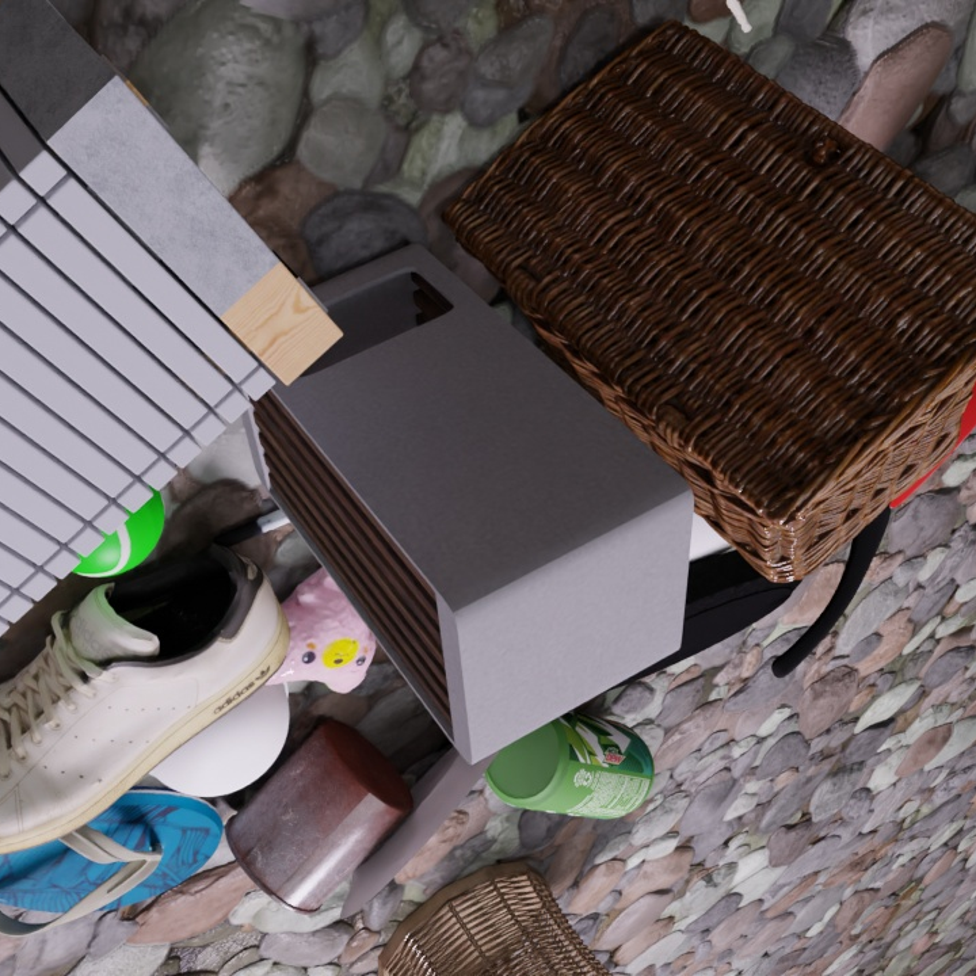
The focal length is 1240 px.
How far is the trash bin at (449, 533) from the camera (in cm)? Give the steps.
Edges: (328, 280), (617, 681)
Physical span ≈ 24.2 cm
Span in the image = √((617 - 328)² + (681 - 280)²) = 494 px
Depth = focal length × physical span / span in the image = 1240 × 24.2 / 494 = 60.7 cm
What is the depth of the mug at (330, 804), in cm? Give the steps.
Edges: (379, 750), (255, 884)
Physical span ≈ 13.1 cm
Span in the image = √((379 - 255)² + (884 - 750)²) = 183 px
Depth = focal length × physical span / span in the image = 1240 × 13.1 / 183 = 88.8 cm
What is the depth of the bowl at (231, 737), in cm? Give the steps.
Edges: (159, 783), (288, 692)
Physical span ≈ 10.3 cm
Span in the image = √((288 - 159)² + (783 - 692)²) = 158 px
Depth = focal length × physical span / span in the image = 1240 × 10.3 / 158 = 80.8 cm
